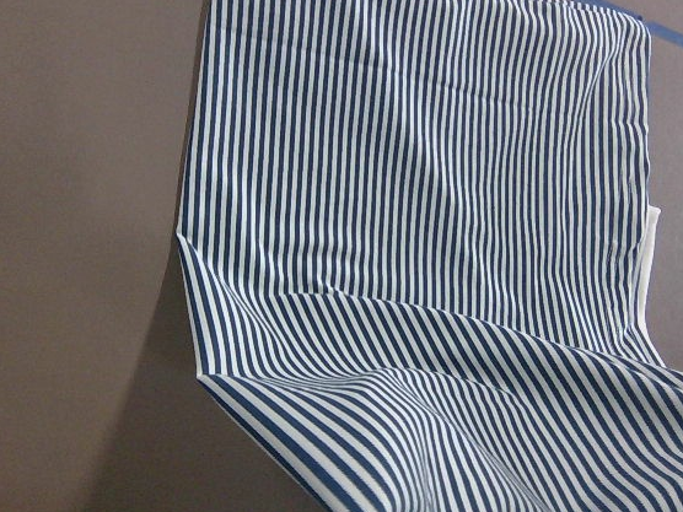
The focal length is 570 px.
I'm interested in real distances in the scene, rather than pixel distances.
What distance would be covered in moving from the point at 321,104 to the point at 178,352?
0.171 m

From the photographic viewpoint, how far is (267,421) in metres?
0.225

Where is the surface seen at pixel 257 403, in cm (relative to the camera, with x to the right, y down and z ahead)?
(-3.5, 6.1, 23.8)

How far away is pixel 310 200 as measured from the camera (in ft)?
1.138

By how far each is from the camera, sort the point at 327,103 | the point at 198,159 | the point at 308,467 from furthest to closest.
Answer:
1. the point at 327,103
2. the point at 198,159
3. the point at 308,467

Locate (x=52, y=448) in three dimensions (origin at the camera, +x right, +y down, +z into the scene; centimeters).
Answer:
(-15.7, 10.5, 30.6)

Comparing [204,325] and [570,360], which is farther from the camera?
[570,360]

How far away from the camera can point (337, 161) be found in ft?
1.158

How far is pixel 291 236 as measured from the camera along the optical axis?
0.341 m

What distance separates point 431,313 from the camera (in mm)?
361

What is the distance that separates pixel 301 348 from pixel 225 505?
4.08 inches

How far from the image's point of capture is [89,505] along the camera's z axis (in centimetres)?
31.2

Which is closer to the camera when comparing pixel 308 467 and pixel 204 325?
pixel 308 467

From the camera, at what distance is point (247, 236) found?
1.089ft

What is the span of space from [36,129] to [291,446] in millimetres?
225

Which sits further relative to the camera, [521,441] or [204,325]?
[521,441]

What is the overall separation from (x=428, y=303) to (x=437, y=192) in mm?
73

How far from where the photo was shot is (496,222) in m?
0.390

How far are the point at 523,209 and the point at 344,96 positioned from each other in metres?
0.148

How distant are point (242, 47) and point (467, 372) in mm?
240

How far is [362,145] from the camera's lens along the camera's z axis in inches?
14.08

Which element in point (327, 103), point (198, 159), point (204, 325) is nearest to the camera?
point (204, 325)

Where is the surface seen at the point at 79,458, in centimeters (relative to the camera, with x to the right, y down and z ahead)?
(-14.4, 11.1, 31.1)
